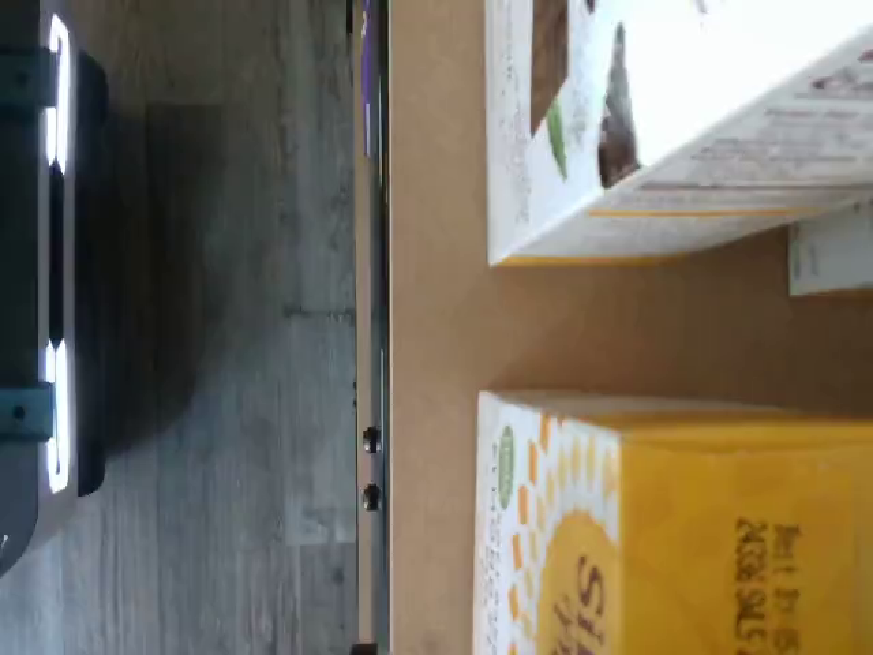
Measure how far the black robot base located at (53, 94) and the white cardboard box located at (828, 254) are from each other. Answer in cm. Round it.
55 centimeters.
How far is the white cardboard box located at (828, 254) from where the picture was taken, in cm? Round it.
23 centimeters.
